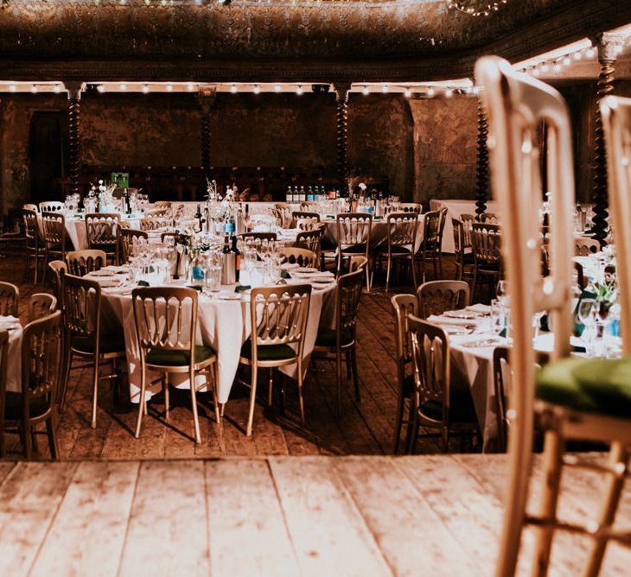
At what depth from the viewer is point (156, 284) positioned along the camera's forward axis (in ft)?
18.9

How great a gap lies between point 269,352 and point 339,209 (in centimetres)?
691

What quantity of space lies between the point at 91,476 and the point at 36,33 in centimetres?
1255

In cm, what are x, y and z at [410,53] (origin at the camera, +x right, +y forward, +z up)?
(170, 1409, 421)

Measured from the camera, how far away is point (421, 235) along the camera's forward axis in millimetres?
10891

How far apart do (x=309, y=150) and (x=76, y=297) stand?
12206mm

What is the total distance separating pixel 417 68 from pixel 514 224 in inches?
523

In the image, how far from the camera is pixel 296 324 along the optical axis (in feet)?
17.0

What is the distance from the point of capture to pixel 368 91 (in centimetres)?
1619

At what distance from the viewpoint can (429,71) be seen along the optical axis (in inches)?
554

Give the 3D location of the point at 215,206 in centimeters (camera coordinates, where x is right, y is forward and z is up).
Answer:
(-117, 923, 97)

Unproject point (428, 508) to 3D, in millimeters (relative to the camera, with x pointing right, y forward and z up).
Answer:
(364, 2533, -709)

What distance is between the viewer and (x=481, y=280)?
10797 mm

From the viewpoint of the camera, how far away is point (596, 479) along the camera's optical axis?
2777 mm

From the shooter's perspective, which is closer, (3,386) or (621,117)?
(621,117)

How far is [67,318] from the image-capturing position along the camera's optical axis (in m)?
5.42

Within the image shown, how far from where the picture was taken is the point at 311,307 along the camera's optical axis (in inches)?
217

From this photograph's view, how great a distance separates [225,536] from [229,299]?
293 centimetres

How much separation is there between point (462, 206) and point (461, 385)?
35.8 feet

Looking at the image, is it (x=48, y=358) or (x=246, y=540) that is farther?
(x=48, y=358)

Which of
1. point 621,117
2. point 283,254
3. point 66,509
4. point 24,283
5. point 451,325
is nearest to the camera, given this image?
point 621,117

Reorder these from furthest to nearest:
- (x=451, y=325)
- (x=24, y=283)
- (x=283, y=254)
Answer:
1. (x=24, y=283)
2. (x=283, y=254)
3. (x=451, y=325)

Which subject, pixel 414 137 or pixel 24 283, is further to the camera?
pixel 414 137
